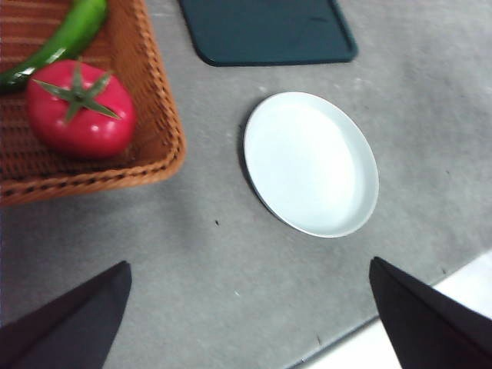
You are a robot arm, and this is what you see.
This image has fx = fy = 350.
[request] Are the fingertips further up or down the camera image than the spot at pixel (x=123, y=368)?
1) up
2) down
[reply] 1)
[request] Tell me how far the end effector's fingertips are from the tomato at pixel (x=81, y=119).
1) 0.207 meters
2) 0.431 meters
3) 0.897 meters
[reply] 1)
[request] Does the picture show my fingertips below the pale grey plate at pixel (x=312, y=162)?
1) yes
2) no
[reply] 1)
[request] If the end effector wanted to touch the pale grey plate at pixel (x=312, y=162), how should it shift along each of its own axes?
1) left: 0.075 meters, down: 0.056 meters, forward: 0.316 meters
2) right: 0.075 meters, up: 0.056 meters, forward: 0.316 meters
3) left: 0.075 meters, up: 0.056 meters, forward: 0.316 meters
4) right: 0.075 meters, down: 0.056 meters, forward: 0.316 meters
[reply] 4)
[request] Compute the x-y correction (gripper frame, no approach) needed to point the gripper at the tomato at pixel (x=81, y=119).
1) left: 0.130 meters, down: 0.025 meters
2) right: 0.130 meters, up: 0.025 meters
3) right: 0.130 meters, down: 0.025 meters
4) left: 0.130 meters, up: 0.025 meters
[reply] 4)
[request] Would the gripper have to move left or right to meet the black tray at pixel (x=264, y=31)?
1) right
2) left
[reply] 1)
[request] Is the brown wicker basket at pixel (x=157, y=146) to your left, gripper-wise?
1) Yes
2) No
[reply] 1)
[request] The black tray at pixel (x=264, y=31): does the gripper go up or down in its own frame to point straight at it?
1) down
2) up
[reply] 2)
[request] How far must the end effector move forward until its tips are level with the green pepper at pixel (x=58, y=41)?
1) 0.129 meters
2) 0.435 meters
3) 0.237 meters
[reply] 3)
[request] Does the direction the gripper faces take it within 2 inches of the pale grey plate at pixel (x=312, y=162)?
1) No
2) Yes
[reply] 1)
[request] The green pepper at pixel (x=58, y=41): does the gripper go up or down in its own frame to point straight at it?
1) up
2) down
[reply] 1)
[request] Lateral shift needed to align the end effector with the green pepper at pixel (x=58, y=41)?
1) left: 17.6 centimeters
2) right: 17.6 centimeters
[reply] 1)
